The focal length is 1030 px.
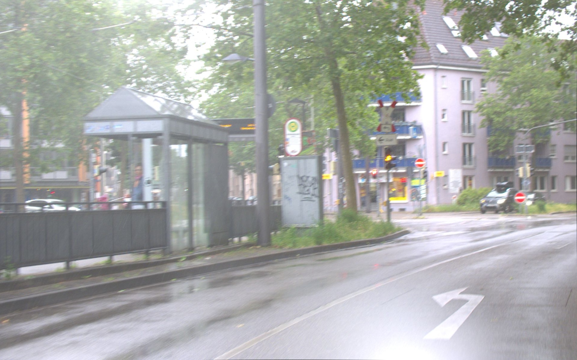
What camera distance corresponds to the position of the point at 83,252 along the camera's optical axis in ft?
49.9

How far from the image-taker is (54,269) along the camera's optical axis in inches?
566

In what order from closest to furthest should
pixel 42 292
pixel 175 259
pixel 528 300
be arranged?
pixel 528 300 < pixel 42 292 < pixel 175 259

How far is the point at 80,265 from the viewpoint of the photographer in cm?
1527

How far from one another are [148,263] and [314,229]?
32.1ft

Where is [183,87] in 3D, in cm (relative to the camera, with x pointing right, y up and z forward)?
(-784, 671, 7810)

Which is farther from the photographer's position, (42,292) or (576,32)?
(576,32)

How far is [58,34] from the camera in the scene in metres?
47.5

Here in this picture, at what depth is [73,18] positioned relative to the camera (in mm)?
47250

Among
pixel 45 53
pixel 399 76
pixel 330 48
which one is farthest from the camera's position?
pixel 45 53

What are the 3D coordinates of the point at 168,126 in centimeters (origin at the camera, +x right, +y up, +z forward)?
(-217, 91, 1894)

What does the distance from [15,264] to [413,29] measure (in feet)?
73.8

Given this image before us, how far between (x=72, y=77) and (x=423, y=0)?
17976mm

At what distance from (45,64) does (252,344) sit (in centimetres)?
3904

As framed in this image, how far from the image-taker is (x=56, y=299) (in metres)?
13.2

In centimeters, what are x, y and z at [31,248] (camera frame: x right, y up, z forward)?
(-342, -96, 1383)

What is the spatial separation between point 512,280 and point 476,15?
1445 centimetres

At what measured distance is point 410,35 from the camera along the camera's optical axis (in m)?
32.5

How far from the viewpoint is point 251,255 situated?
2097 centimetres

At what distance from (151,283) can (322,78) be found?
17.3 metres

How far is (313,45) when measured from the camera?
32047mm

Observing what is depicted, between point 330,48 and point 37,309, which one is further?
point 330,48
